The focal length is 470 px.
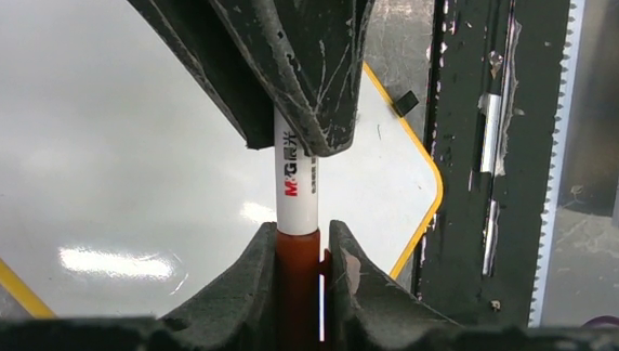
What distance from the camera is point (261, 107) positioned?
9.8 cm

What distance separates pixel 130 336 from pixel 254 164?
0.25 metres

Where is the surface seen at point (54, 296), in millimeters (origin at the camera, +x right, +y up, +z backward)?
(-109, -52, -200)

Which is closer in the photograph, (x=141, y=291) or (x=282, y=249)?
(x=282, y=249)

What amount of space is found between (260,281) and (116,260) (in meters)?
0.15

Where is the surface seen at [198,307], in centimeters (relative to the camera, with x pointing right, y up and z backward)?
(-2.0, -2.3, -8.3)

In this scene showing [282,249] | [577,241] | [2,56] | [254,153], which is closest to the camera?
[282,249]

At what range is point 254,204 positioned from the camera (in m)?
0.27

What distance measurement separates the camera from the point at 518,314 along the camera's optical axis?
45.1 cm

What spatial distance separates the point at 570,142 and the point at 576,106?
0.107ft

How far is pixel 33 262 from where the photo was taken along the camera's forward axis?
198 mm

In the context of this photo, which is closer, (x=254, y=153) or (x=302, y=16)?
(x=302, y=16)

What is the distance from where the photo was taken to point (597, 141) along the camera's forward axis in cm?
43.1

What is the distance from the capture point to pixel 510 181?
0.43 m

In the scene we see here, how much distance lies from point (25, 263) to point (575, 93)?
1.441 ft

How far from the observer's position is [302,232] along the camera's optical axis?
10.9cm

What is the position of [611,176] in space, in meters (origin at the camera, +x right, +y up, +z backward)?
(0.286, 0.000, -0.439)

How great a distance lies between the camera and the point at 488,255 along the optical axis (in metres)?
0.44

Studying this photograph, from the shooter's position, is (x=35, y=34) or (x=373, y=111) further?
(x=373, y=111)

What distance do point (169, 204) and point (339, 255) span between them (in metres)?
0.15

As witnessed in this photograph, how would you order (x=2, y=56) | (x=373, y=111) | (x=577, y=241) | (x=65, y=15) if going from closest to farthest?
1. (x=2, y=56)
2. (x=65, y=15)
3. (x=373, y=111)
4. (x=577, y=241)

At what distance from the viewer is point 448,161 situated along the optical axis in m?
0.42

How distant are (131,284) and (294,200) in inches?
5.79
